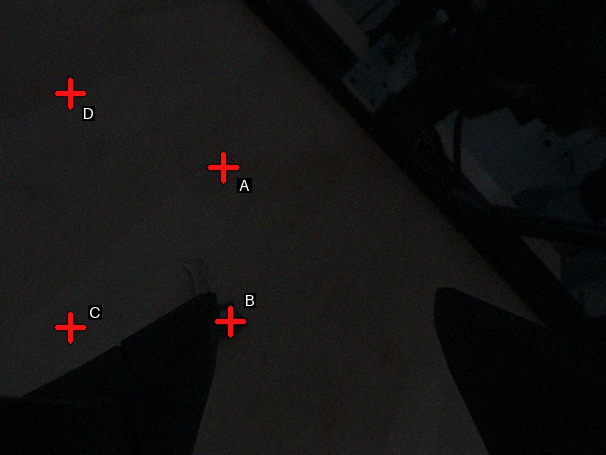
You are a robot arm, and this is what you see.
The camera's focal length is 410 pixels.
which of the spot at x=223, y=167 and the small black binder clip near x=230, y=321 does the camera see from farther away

The spot at x=223, y=167.

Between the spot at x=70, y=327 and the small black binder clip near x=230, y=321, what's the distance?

8.9 centimetres.

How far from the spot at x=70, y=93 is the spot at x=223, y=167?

11.3 centimetres.

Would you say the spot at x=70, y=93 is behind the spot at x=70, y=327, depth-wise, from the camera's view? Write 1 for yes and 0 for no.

1

